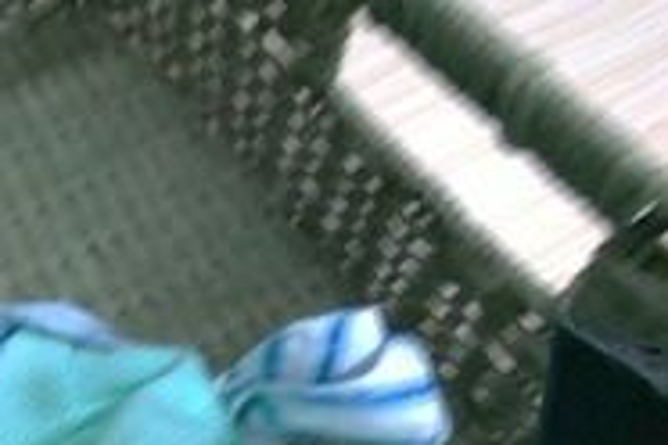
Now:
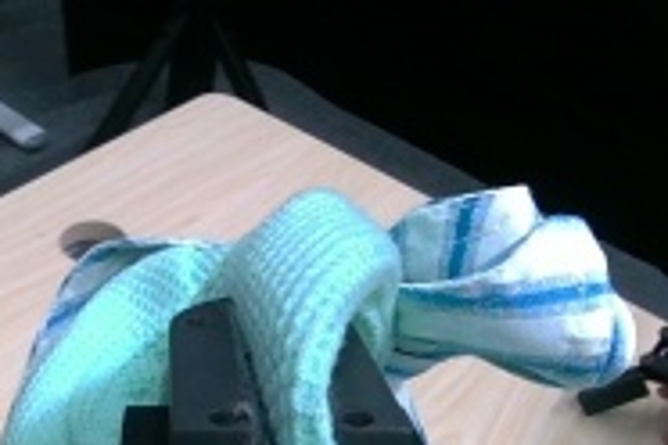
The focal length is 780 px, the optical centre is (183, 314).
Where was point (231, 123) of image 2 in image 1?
out of view
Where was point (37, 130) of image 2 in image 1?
out of view
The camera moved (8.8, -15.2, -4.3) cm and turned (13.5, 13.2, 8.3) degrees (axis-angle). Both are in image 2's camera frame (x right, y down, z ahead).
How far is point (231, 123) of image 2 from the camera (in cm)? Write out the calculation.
Same point in image 1: out of view, so can't triangulate
Depth: about 70.5 cm
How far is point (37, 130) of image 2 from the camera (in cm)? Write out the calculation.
Same point in image 1: out of view, so can't triangulate
Depth: about 178.1 cm
